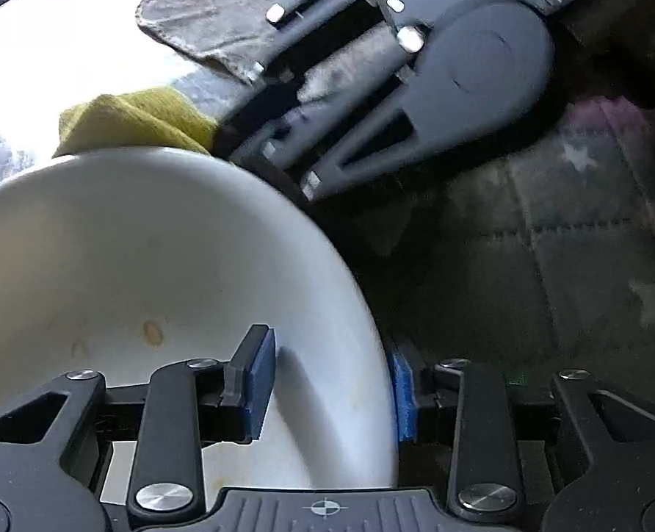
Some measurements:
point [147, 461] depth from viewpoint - 73 millimetres
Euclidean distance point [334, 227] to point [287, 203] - 23 millimetres
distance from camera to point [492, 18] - 135 millimetres
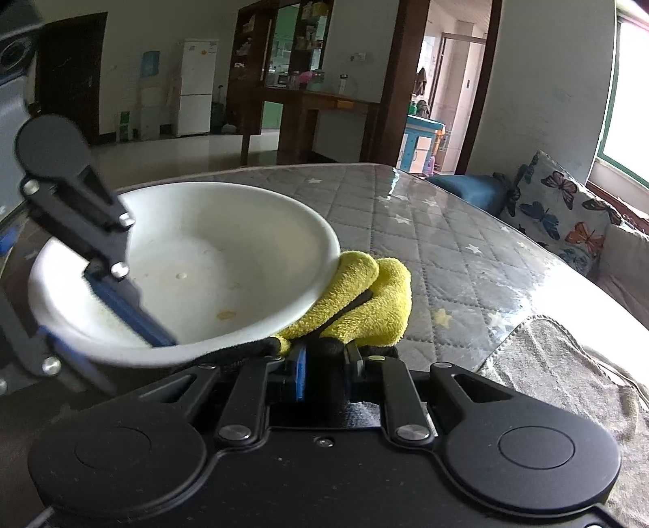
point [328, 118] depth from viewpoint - 2587 millimetres
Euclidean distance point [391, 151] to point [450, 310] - 2410 millimetres
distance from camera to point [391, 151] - 2374 millimetres
